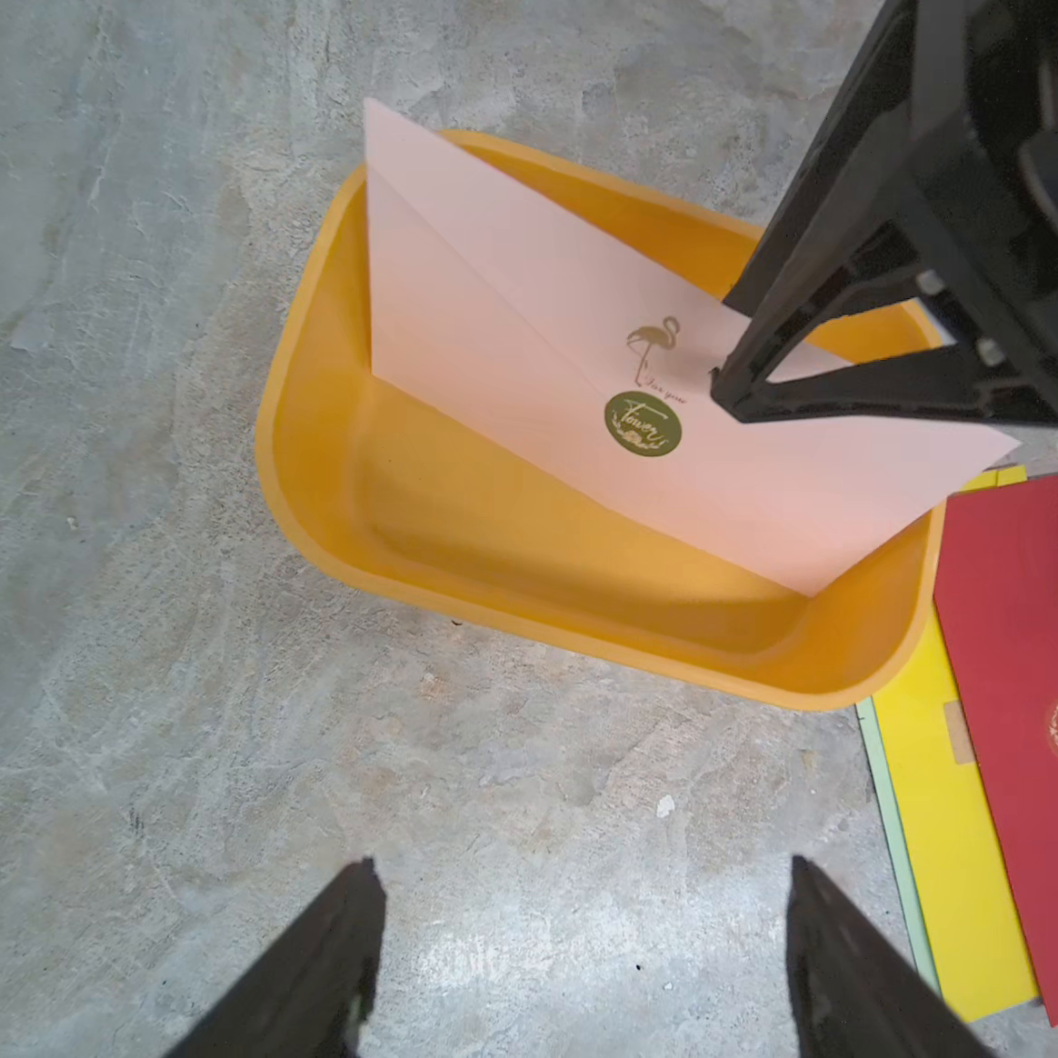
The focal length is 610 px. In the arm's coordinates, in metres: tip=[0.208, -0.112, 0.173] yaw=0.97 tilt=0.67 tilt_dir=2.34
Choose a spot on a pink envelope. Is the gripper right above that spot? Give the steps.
Pink envelope: at (567, 326)
Going straight down, the gripper lands at: (528, 740)
Error right in the image ≈ 0.007 m
Error up in the image ≈ 0.138 m
Image right, in the arm's axes = (cos(yaw), sin(yaw)) = (cos(0.97), sin(0.97)) = (0.565, 0.825)
Image up, in the arm's axes = (-sin(yaw), cos(yaw)) = (-0.825, 0.565)
Move = error right · image right + error up · image up = 0.007 · (0.565, 0.825) + 0.138 · (-0.825, 0.565) = (-0.110, 0.084) m
Goal = tip + move = (0.208, -0.112) + (-0.110, 0.084) = (0.098, -0.028) m
Length of the move = √((-0.110)² + 0.084²) = 0.138 m
Lined up (within 0.02 m)? 0.138 ≥ 0.02, so no
